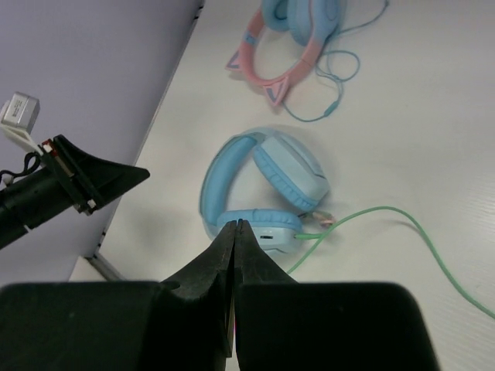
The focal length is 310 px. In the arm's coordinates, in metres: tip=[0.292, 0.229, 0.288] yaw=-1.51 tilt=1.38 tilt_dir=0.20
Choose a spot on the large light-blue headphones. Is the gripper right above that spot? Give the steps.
Large light-blue headphones: at (286, 162)
Where the gripper would land: (385, 287)
Error right in the image ≈ -0.060 m
Error up in the image ≈ 0.136 m
Image right, in the arm's axes = (cos(yaw), sin(yaw)) = (cos(-1.51), sin(-1.51)) = (0.061, -0.998)
Image up, in the arm's axes = (-sin(yaw), cos(yaw)) = (0.998, 0.061)
Move = error right × image right + error up × image up = -0.060 × (0.061, -0.998) + 0.136 × (0.998, 0.061) = (0.132, 0.068) m
Target = tip + move = (0.292, 0.229) + (0.132, 0.068) = (0.424, 0.297) m
Distance to move = √(0.132² + 0.068²) = 0.148 m
Lined up (within 0.02 m)? 0.148 ≥ 0.02, so no
